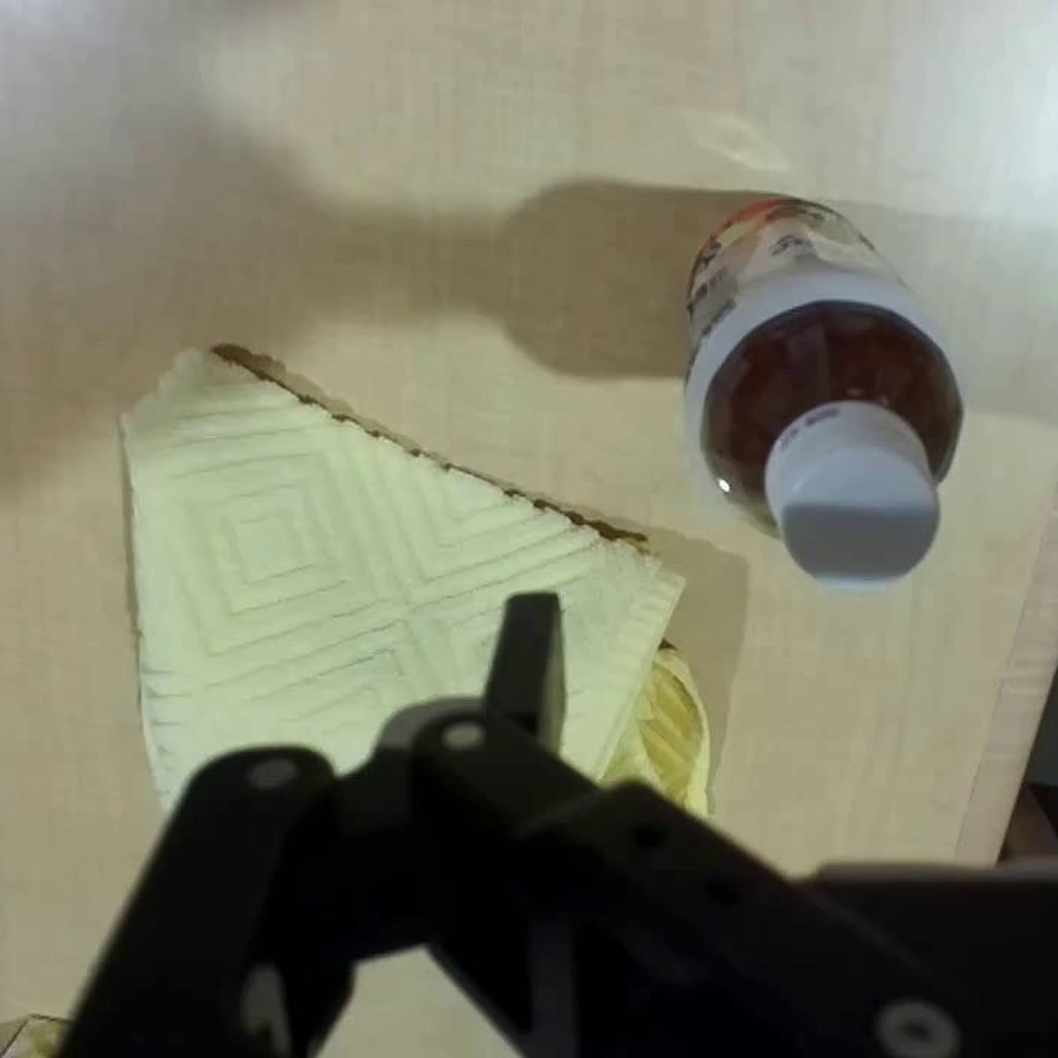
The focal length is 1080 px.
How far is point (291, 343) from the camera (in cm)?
40.4
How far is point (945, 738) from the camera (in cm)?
47.1
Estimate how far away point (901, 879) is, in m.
0.097
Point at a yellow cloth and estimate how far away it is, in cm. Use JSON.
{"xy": [371, 573], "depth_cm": 40.1}
